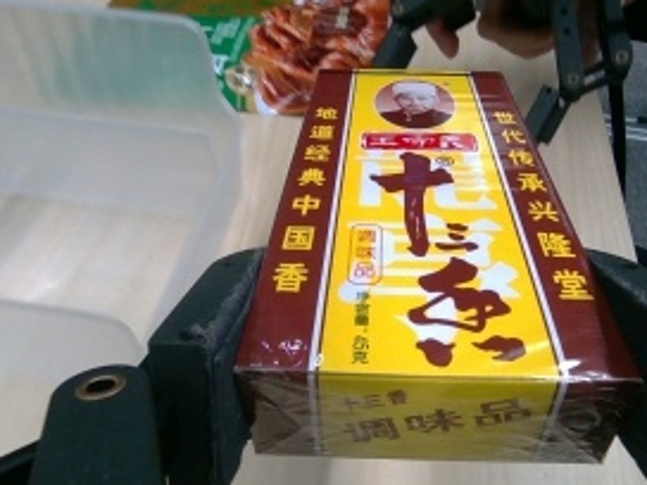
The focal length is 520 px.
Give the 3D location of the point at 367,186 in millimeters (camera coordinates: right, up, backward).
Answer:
(10, 12, -109)

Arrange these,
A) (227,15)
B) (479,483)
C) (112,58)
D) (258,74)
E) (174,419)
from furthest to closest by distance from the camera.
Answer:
(227,15) → (258,74) → (112,58) → (479,483) → (174,419)

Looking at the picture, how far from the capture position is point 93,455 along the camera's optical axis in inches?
2.16

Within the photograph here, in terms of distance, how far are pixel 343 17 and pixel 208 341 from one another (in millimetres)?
395

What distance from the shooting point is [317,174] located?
0.115 metres

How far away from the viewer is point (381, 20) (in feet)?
1.370

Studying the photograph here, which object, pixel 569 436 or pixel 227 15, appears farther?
pixel 227 15

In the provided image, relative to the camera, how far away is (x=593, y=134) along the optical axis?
1.096ft

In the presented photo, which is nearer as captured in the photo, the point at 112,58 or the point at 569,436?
the point at 569,436

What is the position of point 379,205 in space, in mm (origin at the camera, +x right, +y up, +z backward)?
(11, 7, -102)

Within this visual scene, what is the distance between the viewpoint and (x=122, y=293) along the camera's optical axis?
0.262m

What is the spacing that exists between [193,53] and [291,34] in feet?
0.502

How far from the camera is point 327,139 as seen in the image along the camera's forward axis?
0.134 meters

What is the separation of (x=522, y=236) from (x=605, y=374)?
0.031 meters

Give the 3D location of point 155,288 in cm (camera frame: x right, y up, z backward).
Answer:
(-8.1, -2.3, -26.3)

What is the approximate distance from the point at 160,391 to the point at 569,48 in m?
0.232

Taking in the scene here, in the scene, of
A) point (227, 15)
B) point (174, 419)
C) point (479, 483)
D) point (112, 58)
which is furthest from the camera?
point (227, 15)

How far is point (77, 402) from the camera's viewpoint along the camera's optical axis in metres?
0.063

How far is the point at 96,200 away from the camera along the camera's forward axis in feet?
0.976

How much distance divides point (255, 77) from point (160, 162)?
0.406 feet

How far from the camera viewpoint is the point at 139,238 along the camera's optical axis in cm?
28.3

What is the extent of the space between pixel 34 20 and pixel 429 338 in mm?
267

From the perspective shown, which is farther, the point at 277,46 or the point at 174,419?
the point at 277,46
